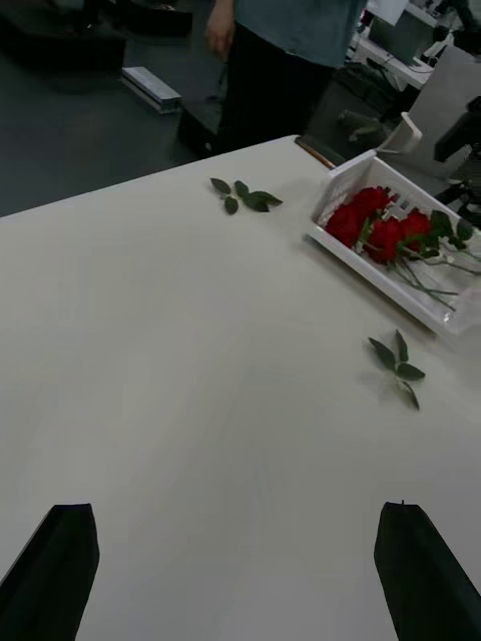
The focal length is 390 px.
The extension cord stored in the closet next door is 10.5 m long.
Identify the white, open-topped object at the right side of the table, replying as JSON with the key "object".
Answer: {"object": "basket"}
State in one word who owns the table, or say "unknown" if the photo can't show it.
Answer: Unknown
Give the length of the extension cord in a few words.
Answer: 10.5 m long
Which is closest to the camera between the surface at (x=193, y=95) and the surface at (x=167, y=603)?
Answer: The surface at (x=167, y=603), it seems.
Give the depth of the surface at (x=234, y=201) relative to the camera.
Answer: Estimated at 72.3 centimetres.
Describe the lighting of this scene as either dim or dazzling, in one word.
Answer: Dim
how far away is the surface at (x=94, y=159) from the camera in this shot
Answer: 193.1 centimetres.
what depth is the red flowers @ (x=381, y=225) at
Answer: It's 73.3 centimetres away.
